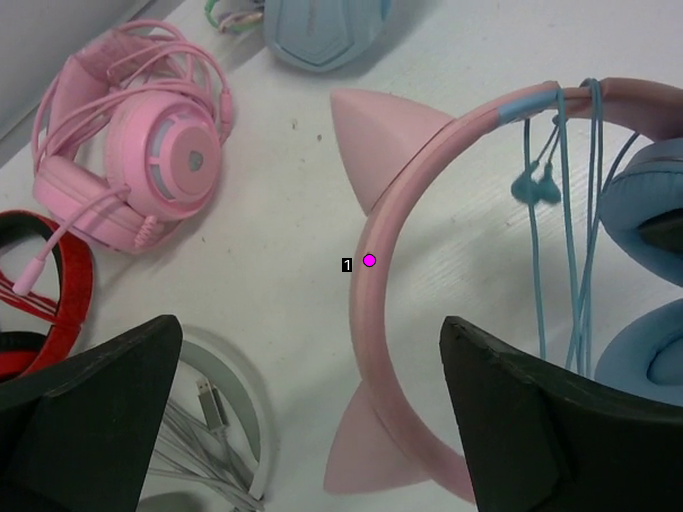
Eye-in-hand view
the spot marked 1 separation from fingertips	3.2 cm
